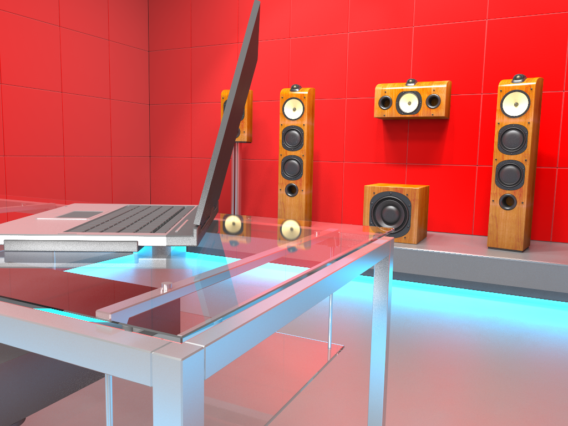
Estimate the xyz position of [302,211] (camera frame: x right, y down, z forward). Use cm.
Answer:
(13, -1, 355)

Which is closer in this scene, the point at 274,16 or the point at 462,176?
the point at 462,176

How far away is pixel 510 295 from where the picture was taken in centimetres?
292

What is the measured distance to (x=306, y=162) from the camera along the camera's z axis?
139 inches

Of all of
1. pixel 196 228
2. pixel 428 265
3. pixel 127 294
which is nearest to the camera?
pixel 127 294

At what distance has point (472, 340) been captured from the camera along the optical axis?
7.16 ft

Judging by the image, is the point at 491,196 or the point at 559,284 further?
the point at 491,196

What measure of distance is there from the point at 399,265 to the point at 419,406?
4.84ft

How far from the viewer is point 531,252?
9.70ft

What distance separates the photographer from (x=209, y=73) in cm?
442

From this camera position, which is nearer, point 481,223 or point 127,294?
point 127,294

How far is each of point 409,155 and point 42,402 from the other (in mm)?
3410

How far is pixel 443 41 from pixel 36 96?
119 inches

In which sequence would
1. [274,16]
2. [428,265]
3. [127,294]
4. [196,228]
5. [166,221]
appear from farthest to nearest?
[274,16] → [428,265] → [166,221] → [196,228] → [127,294]

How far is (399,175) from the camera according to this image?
375 cm

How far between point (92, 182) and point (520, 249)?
3337 mm

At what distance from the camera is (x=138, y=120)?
4.65m

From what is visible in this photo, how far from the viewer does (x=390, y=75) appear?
3.70 meters

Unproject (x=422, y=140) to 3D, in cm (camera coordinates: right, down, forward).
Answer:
(103, -54, 365)

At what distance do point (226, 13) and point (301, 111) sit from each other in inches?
56.7

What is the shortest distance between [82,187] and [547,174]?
140 inches

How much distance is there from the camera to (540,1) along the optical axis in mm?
3225

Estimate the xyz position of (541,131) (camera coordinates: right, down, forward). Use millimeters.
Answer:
(1723, -545, 3297)
